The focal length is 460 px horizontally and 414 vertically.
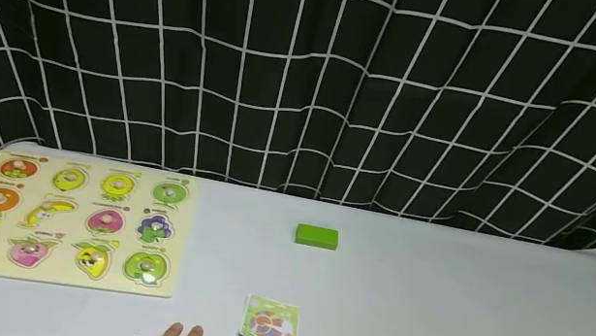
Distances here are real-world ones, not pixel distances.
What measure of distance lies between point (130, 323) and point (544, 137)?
1.966 ft

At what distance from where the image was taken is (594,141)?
0.631 m

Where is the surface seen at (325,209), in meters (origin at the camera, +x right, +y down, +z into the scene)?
(0.043, 0.074, 0.726)

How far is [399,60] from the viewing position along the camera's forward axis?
0.543 m

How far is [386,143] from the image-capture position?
640mm

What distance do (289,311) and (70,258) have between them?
282 millimetres

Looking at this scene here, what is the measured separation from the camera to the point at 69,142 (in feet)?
2.257

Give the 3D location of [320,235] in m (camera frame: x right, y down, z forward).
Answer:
(0.032, 0.108, 0.664)

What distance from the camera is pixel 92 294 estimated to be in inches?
20.57

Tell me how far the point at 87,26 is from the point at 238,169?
28.8cm

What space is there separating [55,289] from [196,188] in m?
0.250

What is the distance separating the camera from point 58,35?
1.832ft

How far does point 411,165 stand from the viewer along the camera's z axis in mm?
666

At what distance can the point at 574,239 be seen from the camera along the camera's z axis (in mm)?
827

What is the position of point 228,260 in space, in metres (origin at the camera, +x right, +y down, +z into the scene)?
(-0.093, 0.137, 0.603)

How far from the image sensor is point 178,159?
70.9 cm
